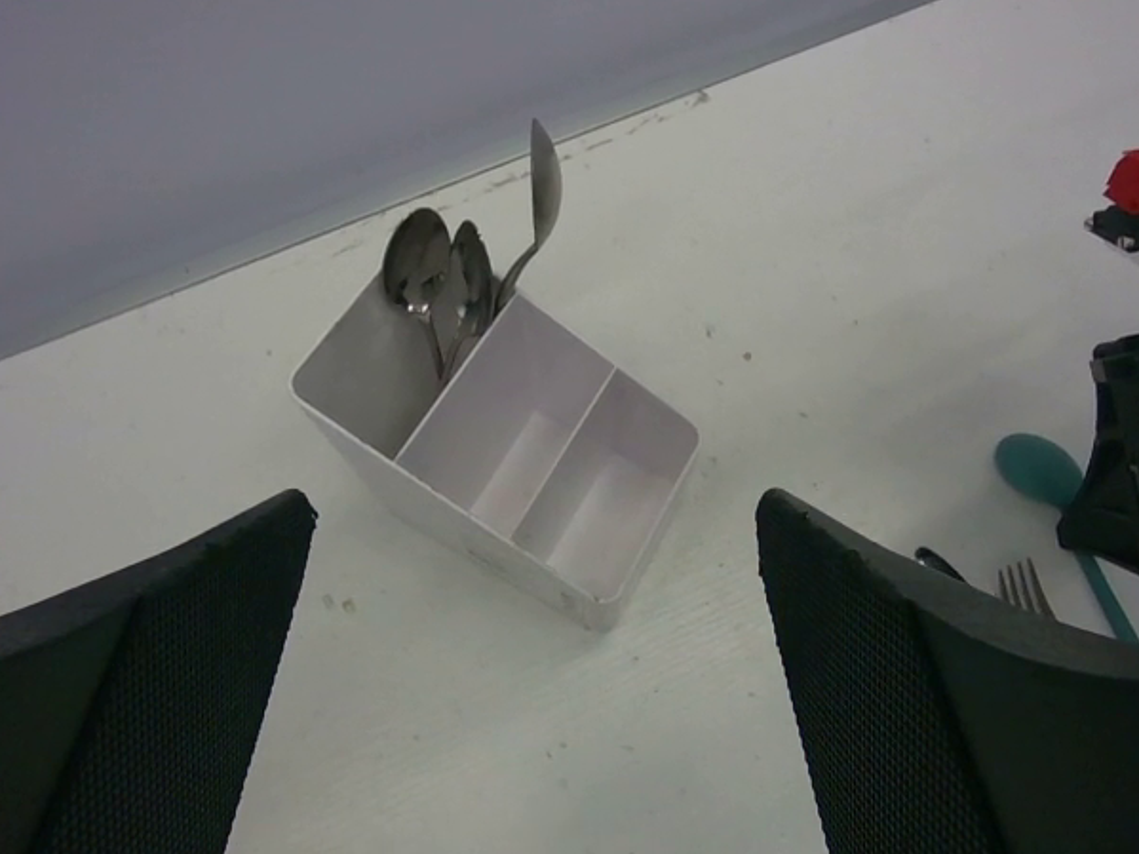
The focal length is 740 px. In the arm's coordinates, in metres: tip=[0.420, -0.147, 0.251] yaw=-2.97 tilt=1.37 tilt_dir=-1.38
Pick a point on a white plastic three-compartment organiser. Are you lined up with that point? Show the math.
White plastic three-compartment organiser: pixel (592, 508)
Spot straight below the gripper: (573, 719)
Gap right in the image: about 0.011 m
Gap up in the image: about 0.104 m
Image right, in the arm's axes = (cos(yaw), sin(yaw)) = (cos(-2.97), sin(-2.97)) = (-0.985, -0.171)
Image up, in the arm's axes = (-sin(yaw), cos(yaw)) = (0.171, -0.985)
Move = gap right * image right + gap up * image up = 0.011 * (-0.985, -0.171) + 0.104 * (0.171, -0.985) = (0.007, -0.104) m
New position = tip + move = (0.420, -0.147) + (0.007, -0.104) = (0.427, -0.251) m
Length of the move = sqrt(0.007^2 + (-0.104)^2) = 0.104 m
Lined up (within 0.02 m)? 0.104 >= 0.02, so no
